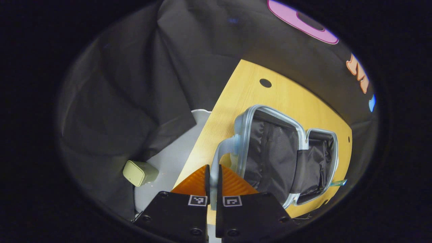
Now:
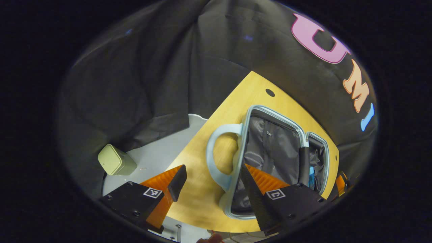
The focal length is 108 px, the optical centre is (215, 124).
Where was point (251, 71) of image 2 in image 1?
[241, 60]
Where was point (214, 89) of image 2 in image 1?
[209, 85]
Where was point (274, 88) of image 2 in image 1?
[271, 74]
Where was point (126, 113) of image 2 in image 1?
[133, 133]
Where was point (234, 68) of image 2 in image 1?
[221, 60]
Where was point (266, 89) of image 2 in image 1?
[261, 80]
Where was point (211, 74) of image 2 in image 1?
[200, 72]
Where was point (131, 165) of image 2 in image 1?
[153, 172]
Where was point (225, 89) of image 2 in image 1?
[219, 83]
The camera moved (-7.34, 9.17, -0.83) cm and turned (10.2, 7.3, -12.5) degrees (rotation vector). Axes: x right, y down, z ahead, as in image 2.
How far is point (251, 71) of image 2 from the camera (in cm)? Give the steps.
In image 1: (241, 60)
Lens distortion: too large to triangulate
Estimated depth ≈ 51.9 cm
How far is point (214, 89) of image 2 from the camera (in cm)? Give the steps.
In image 1: (209, 85)
Lens distortion: too large to triangulate
Estimated depth ≈ 72.2 cm
